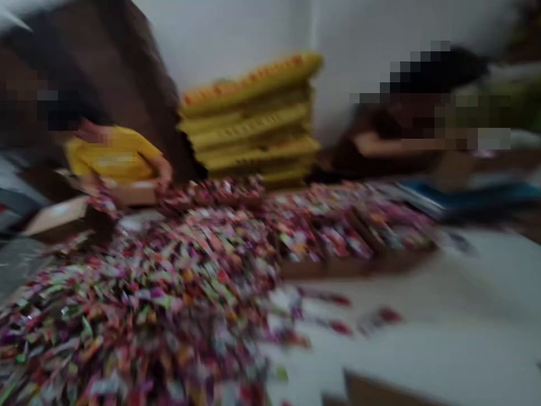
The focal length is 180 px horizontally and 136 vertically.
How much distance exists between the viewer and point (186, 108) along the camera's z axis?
1.084 m

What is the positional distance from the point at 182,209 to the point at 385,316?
2.734ft

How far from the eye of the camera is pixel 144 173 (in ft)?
2.763

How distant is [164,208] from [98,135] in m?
0.599

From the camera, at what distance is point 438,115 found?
796 mm

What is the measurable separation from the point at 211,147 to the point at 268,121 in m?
0.468

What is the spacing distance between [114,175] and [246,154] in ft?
3.279

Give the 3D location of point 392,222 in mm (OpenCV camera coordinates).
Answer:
(333, 77, 675)

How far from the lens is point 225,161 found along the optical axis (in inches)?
57.10

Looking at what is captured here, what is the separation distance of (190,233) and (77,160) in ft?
2.729

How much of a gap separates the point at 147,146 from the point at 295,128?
1.093m

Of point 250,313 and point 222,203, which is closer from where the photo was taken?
point 250,313

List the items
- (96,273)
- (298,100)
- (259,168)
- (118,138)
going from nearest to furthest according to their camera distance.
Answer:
(96,273)
(118,138)
(298,100)
(259,168)

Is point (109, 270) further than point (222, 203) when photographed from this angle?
No

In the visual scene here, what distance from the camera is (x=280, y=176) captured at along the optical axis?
1782mm

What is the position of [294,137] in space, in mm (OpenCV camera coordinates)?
(167, -682, 1534)

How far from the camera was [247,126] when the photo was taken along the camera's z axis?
1.266 metres

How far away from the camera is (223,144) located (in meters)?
1.314

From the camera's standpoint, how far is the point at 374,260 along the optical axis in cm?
62.3

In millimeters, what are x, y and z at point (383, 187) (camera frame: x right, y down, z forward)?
(501, -99, 1078)

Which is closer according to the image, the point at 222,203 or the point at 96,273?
the point at 96,273

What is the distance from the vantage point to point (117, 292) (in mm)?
433

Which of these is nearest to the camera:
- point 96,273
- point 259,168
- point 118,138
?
point 96,273
